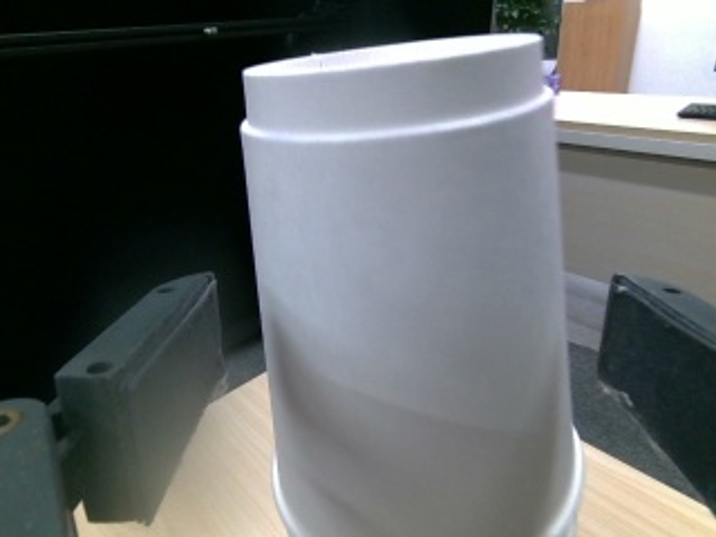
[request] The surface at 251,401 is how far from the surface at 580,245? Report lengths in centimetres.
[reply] Roughly 135.4 cm
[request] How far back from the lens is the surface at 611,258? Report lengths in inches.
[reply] Roughly 60.7 in
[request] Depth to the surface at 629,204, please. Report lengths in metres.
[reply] Roughly 1.436 m
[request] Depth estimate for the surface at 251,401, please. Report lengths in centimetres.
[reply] Roughly 58.4 cm
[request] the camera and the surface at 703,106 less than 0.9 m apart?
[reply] No
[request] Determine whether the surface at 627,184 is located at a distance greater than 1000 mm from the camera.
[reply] Yes
